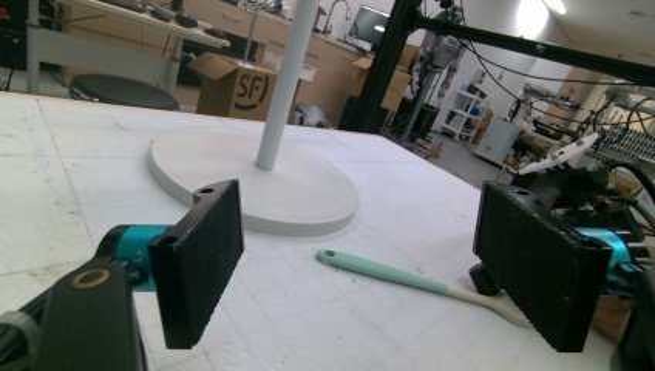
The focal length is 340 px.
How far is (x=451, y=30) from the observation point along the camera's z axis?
1.22 meters

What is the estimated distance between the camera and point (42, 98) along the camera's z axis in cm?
33.7

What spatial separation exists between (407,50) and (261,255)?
3418 millimetres

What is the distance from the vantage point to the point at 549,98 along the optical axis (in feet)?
13.70

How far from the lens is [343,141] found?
1.968 ft

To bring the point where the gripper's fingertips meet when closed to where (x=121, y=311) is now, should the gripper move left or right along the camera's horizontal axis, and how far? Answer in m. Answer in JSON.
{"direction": "left", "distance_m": 0.041}

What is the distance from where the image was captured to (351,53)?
3.11 m

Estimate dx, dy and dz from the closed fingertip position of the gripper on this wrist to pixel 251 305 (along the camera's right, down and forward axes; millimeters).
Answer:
(-53, 61, 76)

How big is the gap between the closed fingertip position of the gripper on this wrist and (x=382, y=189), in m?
0.33

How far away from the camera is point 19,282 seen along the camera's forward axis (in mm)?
155

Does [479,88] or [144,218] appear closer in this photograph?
[144,218]

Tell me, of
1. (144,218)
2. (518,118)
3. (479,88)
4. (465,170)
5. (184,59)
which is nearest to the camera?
(144,218)

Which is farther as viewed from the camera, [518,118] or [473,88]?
[473,88]

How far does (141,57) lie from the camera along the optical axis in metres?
1.74

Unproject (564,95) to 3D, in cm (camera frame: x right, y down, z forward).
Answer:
(317.6, -120.8, 446.2)

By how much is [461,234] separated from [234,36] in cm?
253.3

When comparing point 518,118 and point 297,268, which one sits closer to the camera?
point 297,268

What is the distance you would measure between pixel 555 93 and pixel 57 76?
5.11m

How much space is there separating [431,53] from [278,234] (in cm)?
339.9

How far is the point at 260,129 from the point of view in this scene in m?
0.49

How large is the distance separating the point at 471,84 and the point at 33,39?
4.76 meters

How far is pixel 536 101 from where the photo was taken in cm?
431.8

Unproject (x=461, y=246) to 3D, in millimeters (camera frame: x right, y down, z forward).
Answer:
(143, 66, 360)

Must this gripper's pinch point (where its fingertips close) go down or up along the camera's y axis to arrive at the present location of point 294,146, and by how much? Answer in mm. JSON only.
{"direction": "up", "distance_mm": 58}

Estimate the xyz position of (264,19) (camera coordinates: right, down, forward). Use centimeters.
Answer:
(-48.9, -128.5, 259.0)

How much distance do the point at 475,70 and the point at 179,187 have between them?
5333 mm

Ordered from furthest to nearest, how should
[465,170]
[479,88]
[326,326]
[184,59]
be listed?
[479,88] → [465,170] → [184,59] → [326,326]
